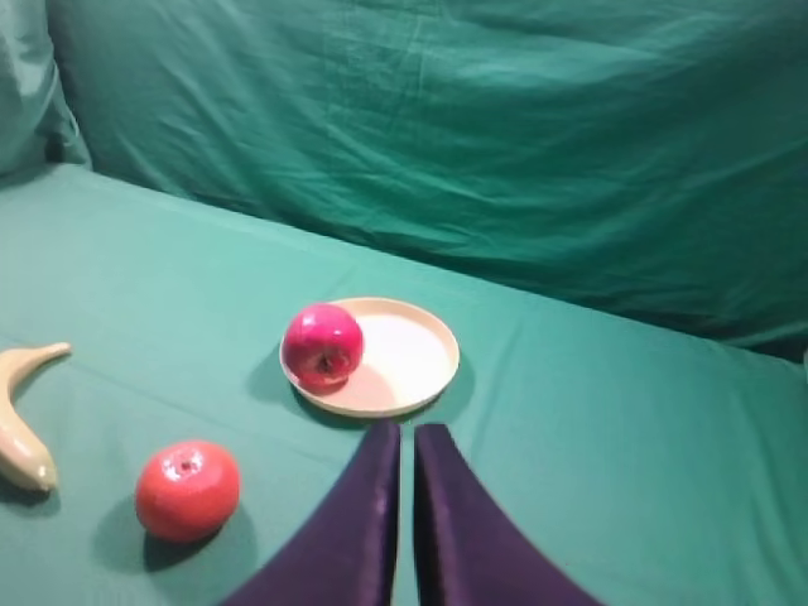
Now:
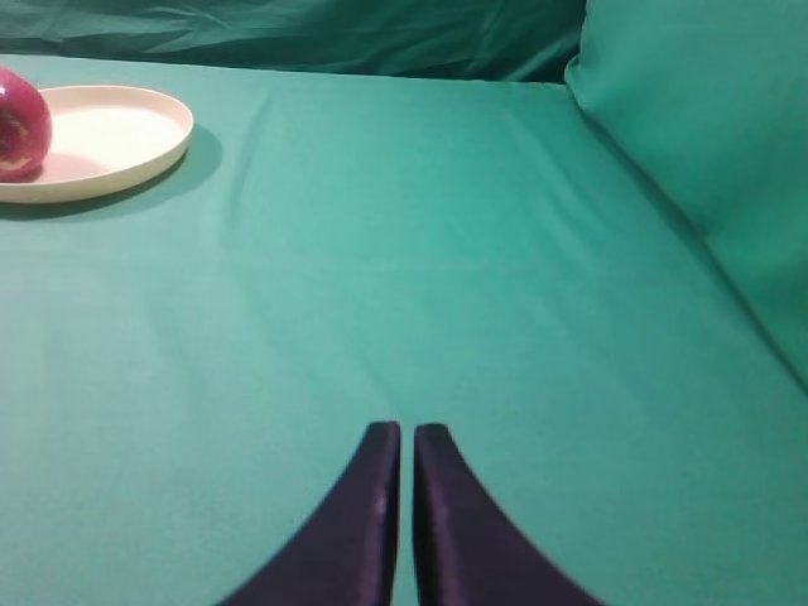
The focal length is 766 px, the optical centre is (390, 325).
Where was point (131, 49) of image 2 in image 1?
[421, 249]
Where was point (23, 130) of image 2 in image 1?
[346, 362]
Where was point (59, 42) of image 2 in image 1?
[371, 233]
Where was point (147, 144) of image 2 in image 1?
[422, 366]
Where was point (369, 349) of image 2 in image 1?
out of view
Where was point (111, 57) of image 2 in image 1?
[404, 252]
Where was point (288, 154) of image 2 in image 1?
[528, 400]
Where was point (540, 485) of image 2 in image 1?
out of view
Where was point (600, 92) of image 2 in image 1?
out of view
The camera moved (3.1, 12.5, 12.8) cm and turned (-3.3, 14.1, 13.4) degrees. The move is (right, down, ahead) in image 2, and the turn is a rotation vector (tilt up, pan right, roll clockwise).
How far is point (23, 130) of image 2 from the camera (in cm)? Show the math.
Same point in image 1: (346, 362)
Lens distortion: small
Corrected for the turn = (346, 362) rotated by (3.3, -14.1, -13.4) degrees = (157, 351)
Parallax in y = 351 - 130 = 221 px
Pixels from centre = 351 - 325 = 26 px
Depth = (focal length * move down - pixels from centre * move ahead) / parallax = (766 * 12.5 - 26 * 12.8) / 221 = (9575 - 332.8) / 221 = 9242.2 / 221 = 41.8 cm
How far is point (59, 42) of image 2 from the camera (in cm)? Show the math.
Same point in image 1: (371, 233)
Lens distortion: small
Corrected for the turn = (371, 233) rotated by (3.3, -14.1, -13.4) degrees = (150, 213)
Parallax in y = 213 - 42 = 171 px
Pixels from centre = 213 - 325 = -112 px
Depth = (focal length * move down - pixels from centre * move ahead) / parallax = (766 * 12.5 - (-112) * 12.8) / 171 = (9575 - (-1433.6)) / 171 = 11008.6 / 171 = 64.4 cm
